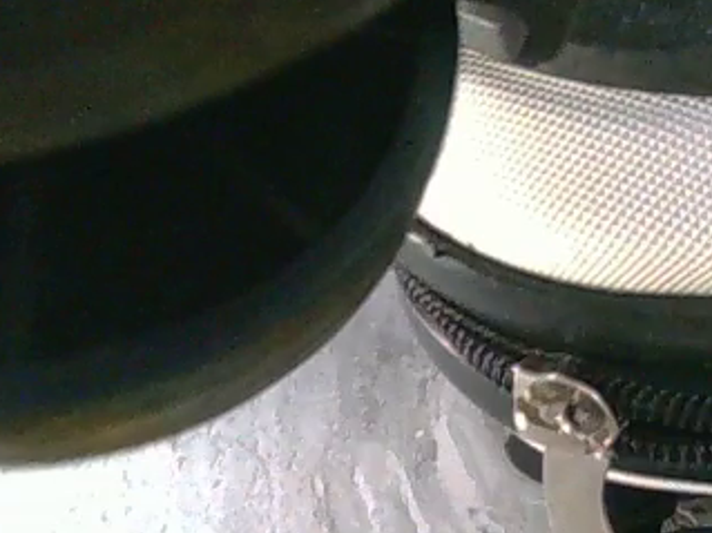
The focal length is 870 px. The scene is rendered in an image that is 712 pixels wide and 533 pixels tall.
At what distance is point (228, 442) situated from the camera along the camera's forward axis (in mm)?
251

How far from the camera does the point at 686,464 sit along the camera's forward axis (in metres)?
0.120

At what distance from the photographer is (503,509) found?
213 mm

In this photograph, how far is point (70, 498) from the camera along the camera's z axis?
0.255 m

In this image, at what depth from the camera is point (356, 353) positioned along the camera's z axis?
0.841ft

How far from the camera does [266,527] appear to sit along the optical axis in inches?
9.05

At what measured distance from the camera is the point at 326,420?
24.5 centimetres

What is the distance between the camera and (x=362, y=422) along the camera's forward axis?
24.1 cm
